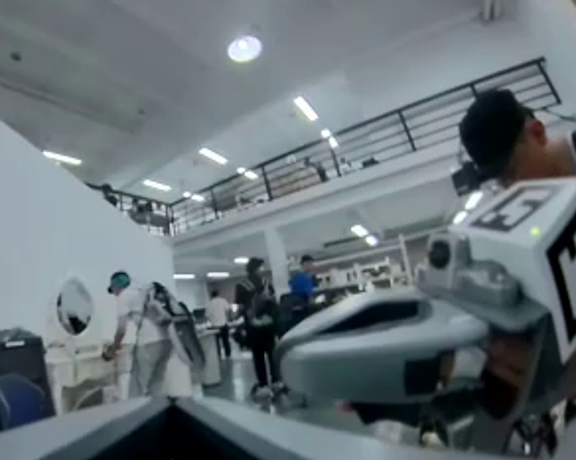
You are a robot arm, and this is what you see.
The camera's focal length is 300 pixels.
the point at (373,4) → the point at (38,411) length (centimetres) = 784.1
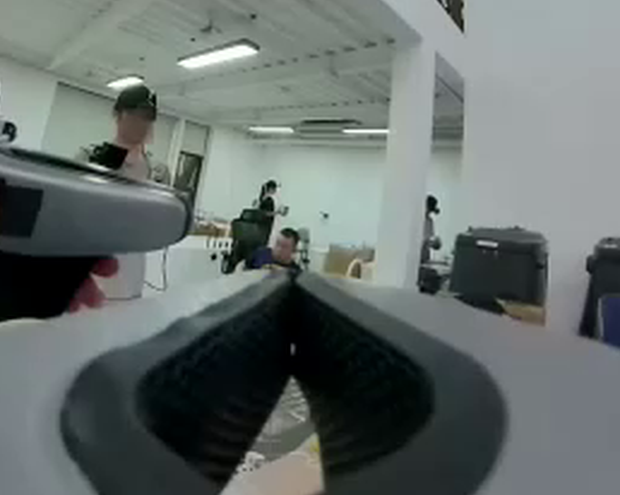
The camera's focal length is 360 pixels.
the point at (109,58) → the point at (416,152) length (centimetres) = 426.3
